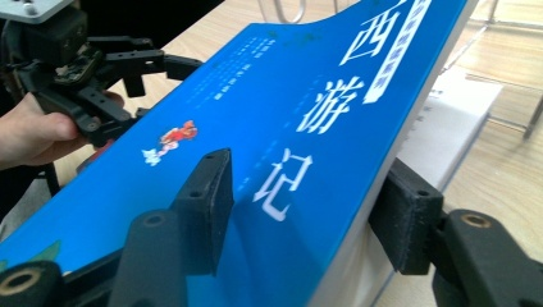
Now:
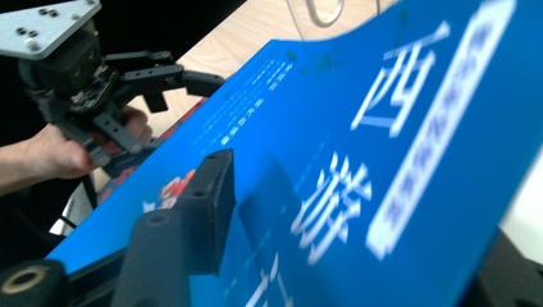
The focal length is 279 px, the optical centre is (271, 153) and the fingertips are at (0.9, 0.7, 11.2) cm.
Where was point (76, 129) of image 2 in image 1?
[62, 98]
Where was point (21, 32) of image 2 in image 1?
[15, 0]
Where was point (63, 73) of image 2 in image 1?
[54, 42]
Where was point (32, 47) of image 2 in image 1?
[30, 12]
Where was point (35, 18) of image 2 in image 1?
out of view
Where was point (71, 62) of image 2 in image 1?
[61, 32]
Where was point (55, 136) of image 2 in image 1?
[30, 112]
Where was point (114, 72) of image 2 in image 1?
[97, 51]
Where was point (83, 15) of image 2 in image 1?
out of view
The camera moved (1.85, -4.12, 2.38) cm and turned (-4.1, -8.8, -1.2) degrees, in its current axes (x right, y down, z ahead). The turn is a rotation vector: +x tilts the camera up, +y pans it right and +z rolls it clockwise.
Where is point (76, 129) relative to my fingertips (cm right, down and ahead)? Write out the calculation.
Match in image 1: (62, 98)
Lens distortion: small
With the camera's turn undone = (62, 98) rotated by (4.1, 8.8, 1.2) degrees = (121, 79)
Disparity in y = 79 − 129 = -50 px
Pixels from centre = 79 − 153 = -74 px
Depth = (focal length × move down − pixels from centre × move ahead) / disparity = (279 × (-4.12) − (-74) × 2.38) / (-50) = (-1149.48 − (-176.12)) / (-50) = -973.36 / (-50) = 19.5 cm
Right of the camera = (x − centre x) × depth / focal length = (76 − 271) × 19.5 / 279 = -13.6 cm
Down from the camera = (y − centre y) × depth / focal length = (129 − 153) × 19.5 / 279 = -1.7 cm
From the fingertips = (right, down, depth) − fingertips = (-13.6, -1.7, 19.5) − (0.9, 0.7, 11.2) = (-14.5, -2.4, 8.3) cm
Would the fingertips close on that exact spot? no
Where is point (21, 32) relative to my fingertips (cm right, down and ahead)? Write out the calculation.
Match in image 1: (15, 0)
Lens distortion: small
With the camera's turn undone = (15, 0) rotated by (4.1, 8.8, 1.2) degrees = (80, -12)
Disparity in x = 80 − 21 = 59 px
Pixels from centre = 80 − 271 = -191 px
Depth = (focal length × move right − pixels from centre × move ahead) / disparity = (279 × 1.85 − (-191) × 2.38) / 59 = (516.15 − (-454.58)) / 59 = 970.73 / 59 = 16.5 cm
Right of the camera = (x − centre x) × depth / focal length = (21 − 271) × 16.5 / 279 = -14.8 cm
Down from the camera = (y − centre y) × depth / focal length = (32 − 153) × 16.5 / 279 = -7.2 cm
From the fingertips = (right, down, depth) − fingertips = (-14.8, -7.2, 16.5) − (0.9, 0.7, 11.2) = (-15.7, -7.9, 5.3) cm
Would the fingertips close on that exact spot? no
